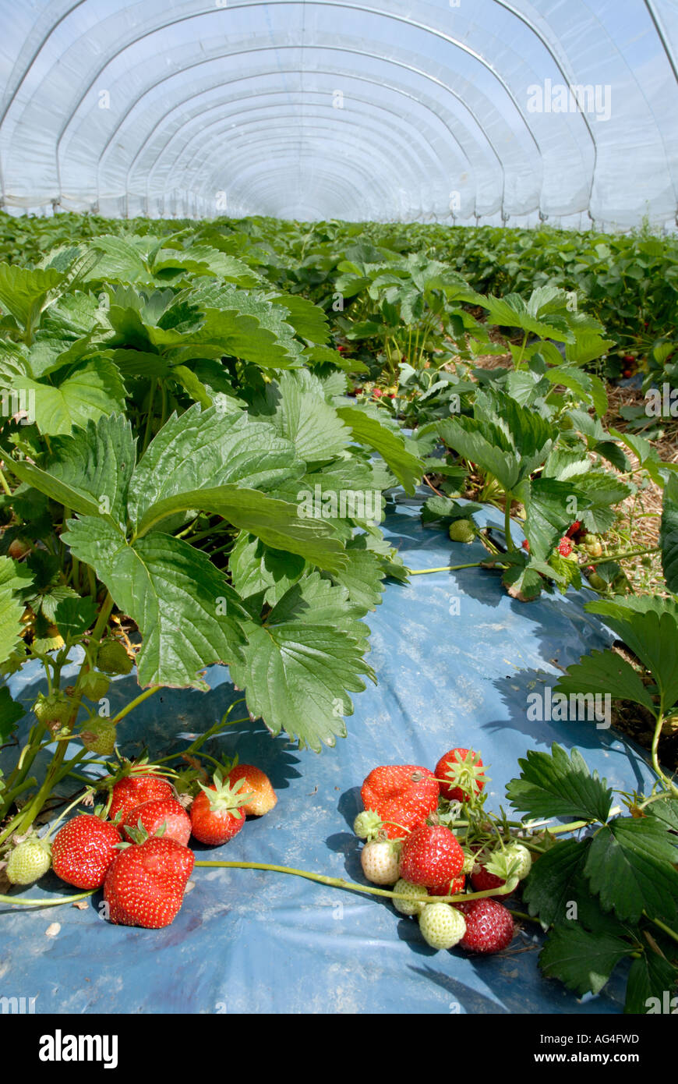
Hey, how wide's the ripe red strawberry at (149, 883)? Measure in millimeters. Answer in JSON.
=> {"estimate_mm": 42}
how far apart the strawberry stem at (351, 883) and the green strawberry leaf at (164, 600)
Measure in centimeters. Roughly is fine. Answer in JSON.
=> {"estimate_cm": 16}
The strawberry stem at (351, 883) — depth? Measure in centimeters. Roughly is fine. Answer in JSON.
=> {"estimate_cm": 39}
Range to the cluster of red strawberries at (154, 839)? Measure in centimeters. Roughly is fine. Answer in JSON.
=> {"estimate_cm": 37}
